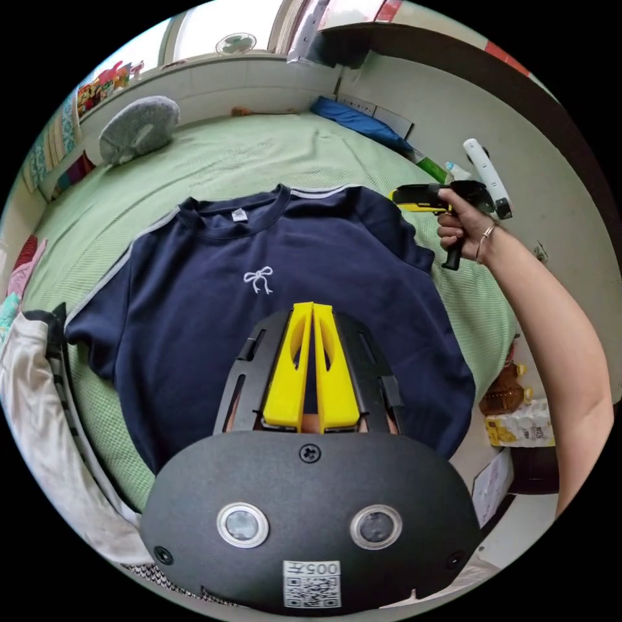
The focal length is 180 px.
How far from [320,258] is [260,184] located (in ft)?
0.723

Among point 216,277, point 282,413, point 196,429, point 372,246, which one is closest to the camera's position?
point 282,413

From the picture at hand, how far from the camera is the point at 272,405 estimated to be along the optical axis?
65 mm

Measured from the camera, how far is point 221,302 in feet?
0.651

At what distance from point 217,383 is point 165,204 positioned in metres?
0.359

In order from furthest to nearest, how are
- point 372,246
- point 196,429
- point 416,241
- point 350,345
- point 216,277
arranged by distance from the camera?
1. point 416,241
2. point 372,246
3. point 216,277
4. point 196,429
5. point 350,345

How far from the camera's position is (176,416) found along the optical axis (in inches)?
5.90

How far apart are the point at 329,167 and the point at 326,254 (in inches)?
12.48

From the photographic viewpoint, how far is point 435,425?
0.617ft

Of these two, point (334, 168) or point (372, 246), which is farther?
point (334, 168)

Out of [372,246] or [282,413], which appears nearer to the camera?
[282,413]

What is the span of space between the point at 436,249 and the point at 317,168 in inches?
13.05

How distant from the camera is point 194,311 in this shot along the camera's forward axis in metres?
0.190

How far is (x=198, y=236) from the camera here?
220mm

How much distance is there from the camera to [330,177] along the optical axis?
1.140 ft

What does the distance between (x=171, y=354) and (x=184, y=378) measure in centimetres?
3.3

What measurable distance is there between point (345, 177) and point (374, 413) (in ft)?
1.558

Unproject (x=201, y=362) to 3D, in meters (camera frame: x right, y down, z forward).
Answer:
(-0.122, 0.051, 0.174)

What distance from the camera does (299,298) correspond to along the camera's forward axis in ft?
0.702

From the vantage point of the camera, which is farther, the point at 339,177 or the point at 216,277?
the point at 339,177

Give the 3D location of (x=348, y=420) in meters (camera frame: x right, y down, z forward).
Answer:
(0.013, 0.040, 0.062)

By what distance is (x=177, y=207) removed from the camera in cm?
20.4

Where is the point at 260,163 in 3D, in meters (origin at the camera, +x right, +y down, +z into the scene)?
(-0.129, -0.366, 0.338)
